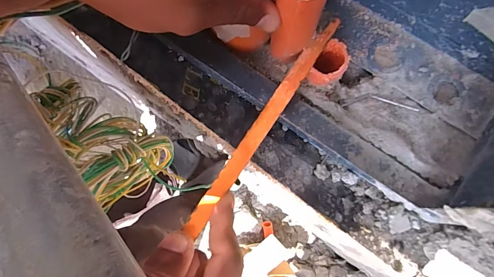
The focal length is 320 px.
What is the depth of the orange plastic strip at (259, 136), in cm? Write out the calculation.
Edge pixels: (334, 20), (187, 235)
Real size ≈ 18.7 cm
Size in the image = √((334 − 187)² + (235 − 20)²) = 260 px
Distance = focal length × real size / size in the image = 320 × 18.7 / 260 = 23.0 cm
